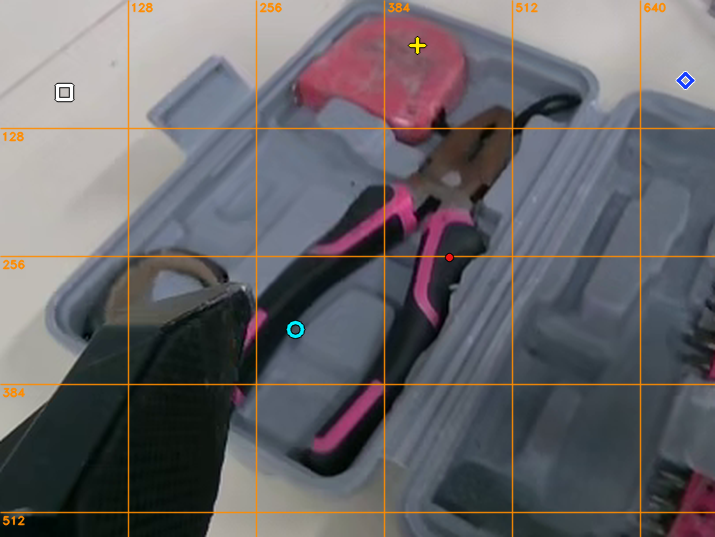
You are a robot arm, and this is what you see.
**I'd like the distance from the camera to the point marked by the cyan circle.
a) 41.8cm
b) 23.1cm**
b

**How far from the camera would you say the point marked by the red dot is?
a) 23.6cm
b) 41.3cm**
a

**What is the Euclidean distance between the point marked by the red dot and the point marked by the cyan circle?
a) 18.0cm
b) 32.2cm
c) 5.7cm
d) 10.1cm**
c

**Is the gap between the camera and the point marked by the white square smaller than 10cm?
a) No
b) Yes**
a

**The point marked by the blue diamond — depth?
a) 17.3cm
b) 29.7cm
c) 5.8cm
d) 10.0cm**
b

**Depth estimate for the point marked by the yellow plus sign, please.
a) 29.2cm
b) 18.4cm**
a

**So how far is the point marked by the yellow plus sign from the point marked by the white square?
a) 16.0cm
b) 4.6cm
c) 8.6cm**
a

